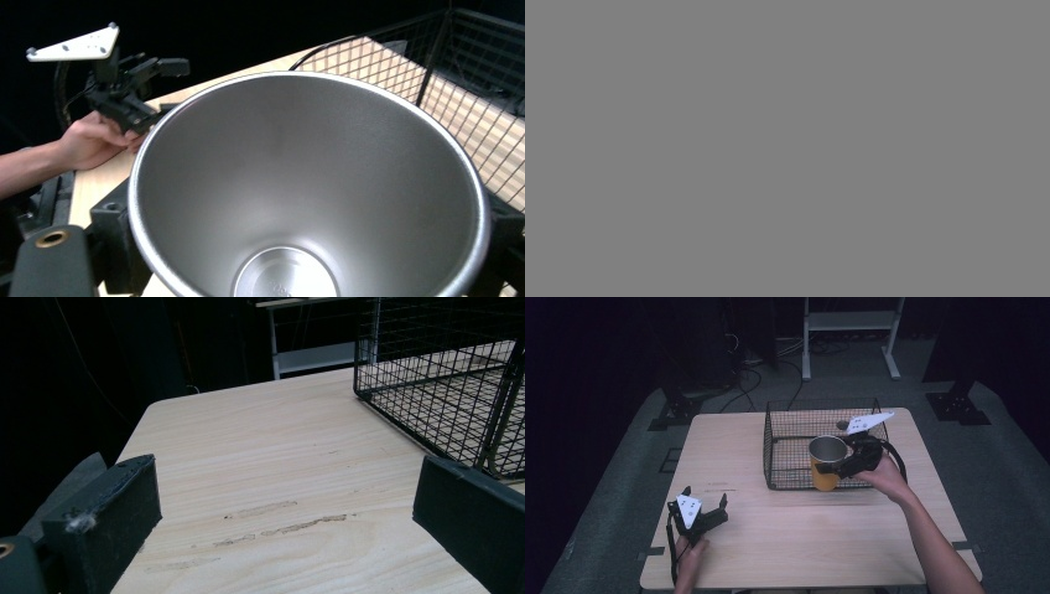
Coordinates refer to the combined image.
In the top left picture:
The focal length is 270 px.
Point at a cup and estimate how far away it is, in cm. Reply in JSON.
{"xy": [303, 191], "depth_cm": 11.8}
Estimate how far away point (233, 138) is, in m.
0.097
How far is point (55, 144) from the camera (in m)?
0.365
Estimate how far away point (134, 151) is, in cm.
40.7
